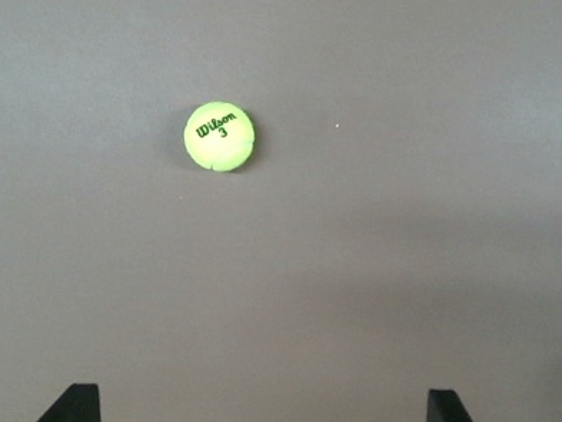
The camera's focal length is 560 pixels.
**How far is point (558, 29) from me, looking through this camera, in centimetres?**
58 centimetres.

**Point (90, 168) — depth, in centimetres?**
59 centimetres.

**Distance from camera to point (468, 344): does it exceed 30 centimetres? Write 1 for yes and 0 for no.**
1

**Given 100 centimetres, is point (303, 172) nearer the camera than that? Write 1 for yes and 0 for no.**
1

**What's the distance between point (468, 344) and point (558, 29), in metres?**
0.36 metres.

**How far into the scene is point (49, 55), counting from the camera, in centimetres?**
58 centimetres.

